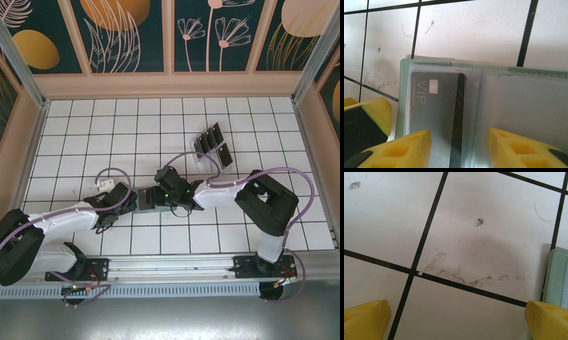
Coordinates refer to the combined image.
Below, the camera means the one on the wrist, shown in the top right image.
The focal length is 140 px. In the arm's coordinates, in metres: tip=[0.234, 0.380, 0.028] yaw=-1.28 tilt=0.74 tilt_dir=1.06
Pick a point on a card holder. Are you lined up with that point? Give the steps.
Card holder: pixel (512, 105)
Where the gripper would land if it went straight down: (467, 131)
Gap right in the picture ≈ 0.031 m
Gap up in the picture ≈ 0.021 m
Picture right, in the arm's axes = (cos(yaw), sin(yaw)) = (cos(-1.28), sin(-1.28)) = (0.287, -0.958)
Picture up, in the arm's axes = (-sin(yaw), cos(yaw)) = (0.958, 0.287)
Move = gap right × picture right + gap up × picture up = 0.031 × (0.287, -0.958) + 0.021 × (0.958, 0.287) = (0.029, -0.024) m
Target = tip + move = (0.234, 0.380) + (0.029, -0.024) = (0.263, 0.356) m
Distance to move = √(0.029² + (-0.024)²) = 0.038 m
Lined up (within 0.02 m)? 0.038 ≥ 0.02, so no
